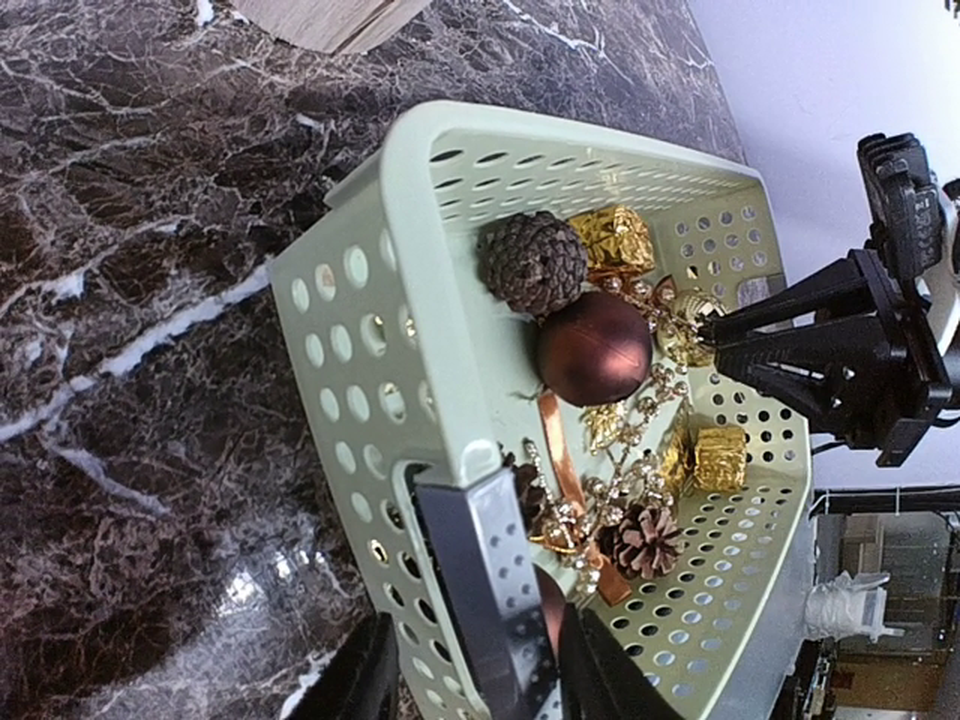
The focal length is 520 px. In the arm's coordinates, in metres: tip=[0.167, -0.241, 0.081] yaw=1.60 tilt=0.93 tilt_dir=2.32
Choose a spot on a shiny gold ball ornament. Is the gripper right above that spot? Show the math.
Shiny gold ball ornament: at (678, 336)
Where the gripper would land: (479, 634)
Offset right in the picture ~ 0.205 m
Offset up in the picture ~ 0.092 m
Picture right, in the arm's axes = (cos(yaw), sin(yaw)) = (cos(1.60), sin(1.60)) = (-0.029, 1.000)
Picture up, in the arm's axes = (-sin(yaw), cos(yaw)) = (-1.000, -0.029)
Move = offset right * picture right + offset up * picture up = 0.205 * (-0.029, 1.000) + 0.092 * (-1.000, -0.029) = (-0.098, 0.202) m
Goal = tip + move = (0.167, -0.241) + (-0.098, 0.202) = (0.069, -0.039) m
Distance to move = sqrt((-0.098)**2 + 0.202**2) = 0.225 m
Lined up (within 0.02 m)? 0.225 >= 0.02, so no
